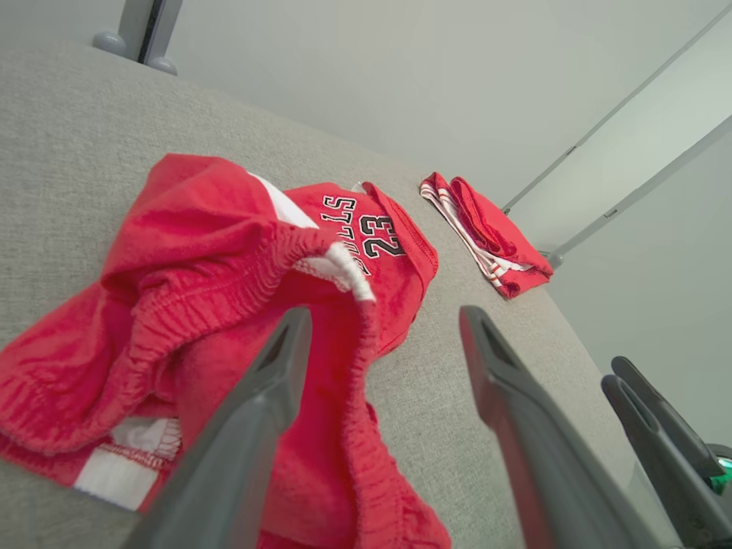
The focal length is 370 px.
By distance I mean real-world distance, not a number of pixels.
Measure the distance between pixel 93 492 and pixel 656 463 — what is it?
0.761 ft

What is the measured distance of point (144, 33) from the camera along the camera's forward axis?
1.862 feet

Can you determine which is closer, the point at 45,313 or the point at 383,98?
the point at 45,313

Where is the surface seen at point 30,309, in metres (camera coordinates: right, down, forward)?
(-0.127, 0.013, 0.146)

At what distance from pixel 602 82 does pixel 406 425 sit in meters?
1.091

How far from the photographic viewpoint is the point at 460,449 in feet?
0.765

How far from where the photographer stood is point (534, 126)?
0.985 meters

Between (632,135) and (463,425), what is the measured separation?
1.132m

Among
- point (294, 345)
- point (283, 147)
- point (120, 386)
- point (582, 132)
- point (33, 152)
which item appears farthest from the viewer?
point (582, 132)

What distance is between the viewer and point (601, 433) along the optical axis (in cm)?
36.7

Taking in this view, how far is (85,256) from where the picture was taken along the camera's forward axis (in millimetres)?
171

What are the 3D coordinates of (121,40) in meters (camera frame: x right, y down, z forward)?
(-0.349, -0.336, 0.558)

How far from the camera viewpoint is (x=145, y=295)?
12.1cm

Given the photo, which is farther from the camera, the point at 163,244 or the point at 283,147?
the point at 283,147

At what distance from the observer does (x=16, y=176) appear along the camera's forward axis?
0.579ft

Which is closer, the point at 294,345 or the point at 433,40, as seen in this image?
the point at 294,345

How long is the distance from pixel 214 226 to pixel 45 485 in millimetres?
98

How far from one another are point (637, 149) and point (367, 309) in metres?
1.222

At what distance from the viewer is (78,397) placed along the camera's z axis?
114mm

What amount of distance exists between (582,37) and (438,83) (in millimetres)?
351

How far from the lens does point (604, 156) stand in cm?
106.3

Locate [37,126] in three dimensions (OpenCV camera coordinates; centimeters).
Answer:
(-17.0, -7.7, 20.2)

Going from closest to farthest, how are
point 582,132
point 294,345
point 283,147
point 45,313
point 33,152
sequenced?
point 294,345
point 45,313
point 33,152
point 283,147
point 582,132
